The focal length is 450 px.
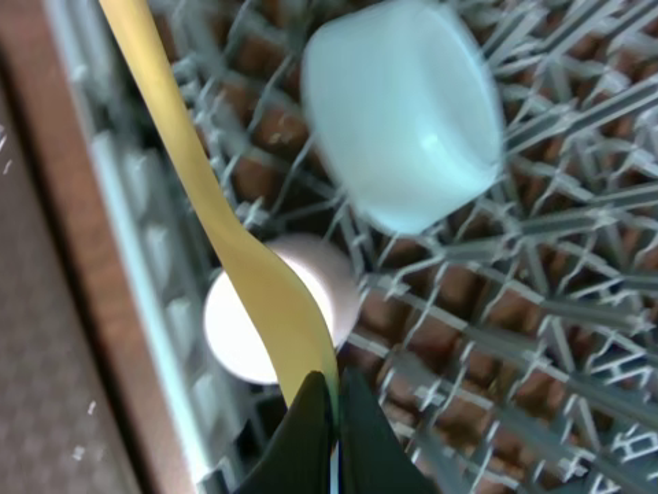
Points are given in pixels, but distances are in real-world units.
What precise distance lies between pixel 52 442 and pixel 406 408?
23.1 cm

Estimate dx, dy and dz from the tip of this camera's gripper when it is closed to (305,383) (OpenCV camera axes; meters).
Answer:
(-0.003, -0.008, -0.009)

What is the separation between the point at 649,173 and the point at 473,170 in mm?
178

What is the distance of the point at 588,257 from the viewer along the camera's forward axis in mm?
283

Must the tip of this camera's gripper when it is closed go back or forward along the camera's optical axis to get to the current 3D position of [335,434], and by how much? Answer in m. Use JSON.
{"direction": "back", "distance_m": 0.022}

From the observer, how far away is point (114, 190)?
0.195 meters

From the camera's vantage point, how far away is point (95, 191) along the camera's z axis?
0.964 ft

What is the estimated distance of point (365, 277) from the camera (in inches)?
11.11

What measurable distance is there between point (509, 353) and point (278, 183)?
17.9 cm

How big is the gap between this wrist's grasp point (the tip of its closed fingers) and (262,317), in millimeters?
34

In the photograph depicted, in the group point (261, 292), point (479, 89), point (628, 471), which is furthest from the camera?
point (628, 471)

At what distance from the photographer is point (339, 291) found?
219 mm

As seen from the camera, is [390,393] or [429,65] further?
[390,393]

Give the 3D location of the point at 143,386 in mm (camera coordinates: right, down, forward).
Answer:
(-123, 92, 291)

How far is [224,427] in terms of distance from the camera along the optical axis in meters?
0.223

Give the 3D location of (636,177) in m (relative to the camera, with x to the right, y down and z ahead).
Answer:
(0.204, -0.046, 0.295)

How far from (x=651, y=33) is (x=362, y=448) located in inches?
13.96

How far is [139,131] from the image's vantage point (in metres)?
0.238

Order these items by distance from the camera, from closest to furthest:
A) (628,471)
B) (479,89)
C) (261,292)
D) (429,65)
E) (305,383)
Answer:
(305,383) < (261,292) < (429,65) < (479,89) < (628,471)

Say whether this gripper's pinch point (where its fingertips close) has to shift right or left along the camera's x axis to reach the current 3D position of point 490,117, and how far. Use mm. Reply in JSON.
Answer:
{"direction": "right", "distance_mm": 83}

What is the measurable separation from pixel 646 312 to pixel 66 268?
15.03 inches

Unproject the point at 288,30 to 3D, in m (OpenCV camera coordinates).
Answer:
(-0.026, -0.140, 0.287)

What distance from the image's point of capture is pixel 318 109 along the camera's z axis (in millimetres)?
192

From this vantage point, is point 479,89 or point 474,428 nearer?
point 479,89

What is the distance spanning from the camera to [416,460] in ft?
0.920

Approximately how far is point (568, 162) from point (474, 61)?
108mm

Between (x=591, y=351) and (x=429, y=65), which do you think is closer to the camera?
(x=429, y=65)
